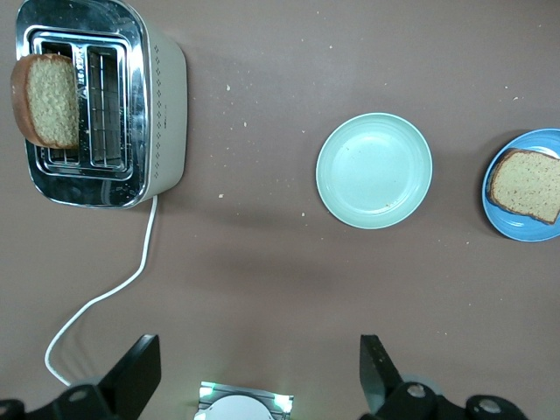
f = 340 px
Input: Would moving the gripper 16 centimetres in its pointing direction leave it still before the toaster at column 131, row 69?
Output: Yes.
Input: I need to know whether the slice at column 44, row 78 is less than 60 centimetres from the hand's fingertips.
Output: Yes.
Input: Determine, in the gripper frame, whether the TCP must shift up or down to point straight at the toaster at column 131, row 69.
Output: Up.
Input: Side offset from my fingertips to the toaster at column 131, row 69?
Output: 166 millimetres to the left.
